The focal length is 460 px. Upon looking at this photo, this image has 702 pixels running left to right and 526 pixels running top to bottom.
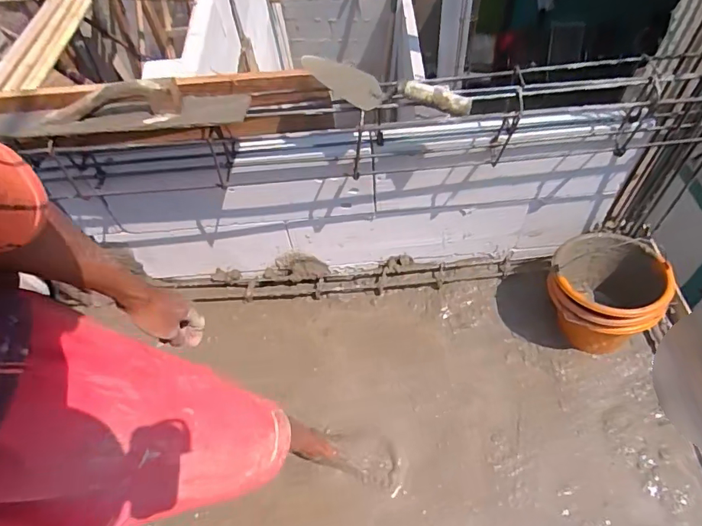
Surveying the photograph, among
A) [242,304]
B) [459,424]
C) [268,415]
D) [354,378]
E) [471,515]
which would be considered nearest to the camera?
[268,415]

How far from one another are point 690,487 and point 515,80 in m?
0.908

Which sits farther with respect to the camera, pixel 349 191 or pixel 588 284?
pixel 588 284

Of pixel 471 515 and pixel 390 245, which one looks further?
pixel 390 245

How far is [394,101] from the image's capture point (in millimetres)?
837

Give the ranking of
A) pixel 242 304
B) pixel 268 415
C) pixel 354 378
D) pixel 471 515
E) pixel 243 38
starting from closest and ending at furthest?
pixel 268 415
pixel 471 515
pixel 354 378
pixel 242 304
pixel 243 38

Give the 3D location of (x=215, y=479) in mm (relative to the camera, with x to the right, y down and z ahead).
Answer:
(-183, 294, 635)

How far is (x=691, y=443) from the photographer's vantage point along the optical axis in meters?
0.991

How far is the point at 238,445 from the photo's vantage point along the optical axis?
2.112ft

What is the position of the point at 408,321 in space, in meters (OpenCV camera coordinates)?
(0.154, 0.155, 1.224)

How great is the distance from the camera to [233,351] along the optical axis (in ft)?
3.942

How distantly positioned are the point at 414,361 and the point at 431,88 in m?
0.660

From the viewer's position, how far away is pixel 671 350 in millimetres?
1104

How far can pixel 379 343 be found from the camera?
1.202m

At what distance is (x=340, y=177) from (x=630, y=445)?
2.834 ft

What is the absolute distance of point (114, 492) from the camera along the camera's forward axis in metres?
0.511

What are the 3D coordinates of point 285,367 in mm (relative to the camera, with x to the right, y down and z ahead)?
(-163, 266, 1177)

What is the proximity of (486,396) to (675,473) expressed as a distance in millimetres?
410

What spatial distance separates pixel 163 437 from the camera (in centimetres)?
52.6

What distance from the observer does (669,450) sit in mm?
981

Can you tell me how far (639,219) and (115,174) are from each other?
4.280ft

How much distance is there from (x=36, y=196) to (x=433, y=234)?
38.04 inches

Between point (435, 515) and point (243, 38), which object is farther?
point (243, 38)
